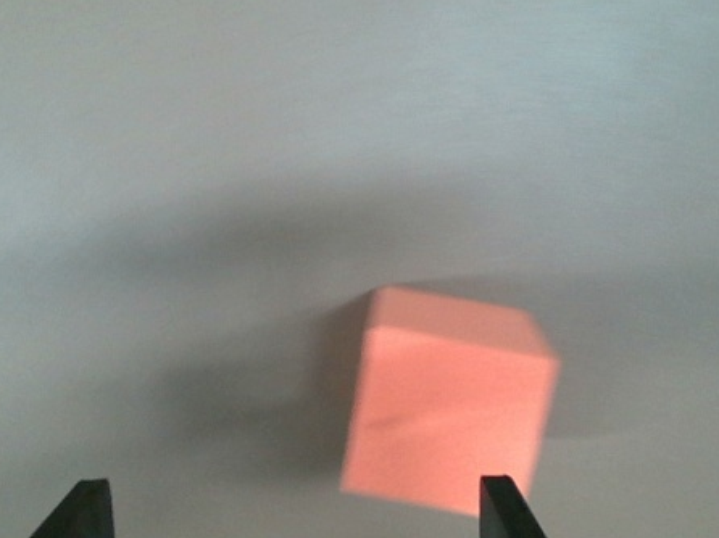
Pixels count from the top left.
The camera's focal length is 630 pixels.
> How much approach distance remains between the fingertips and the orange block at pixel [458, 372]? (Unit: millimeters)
About 37 mm along the axis.
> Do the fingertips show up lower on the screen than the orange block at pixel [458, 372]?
Yes.
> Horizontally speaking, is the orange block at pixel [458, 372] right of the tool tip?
yes
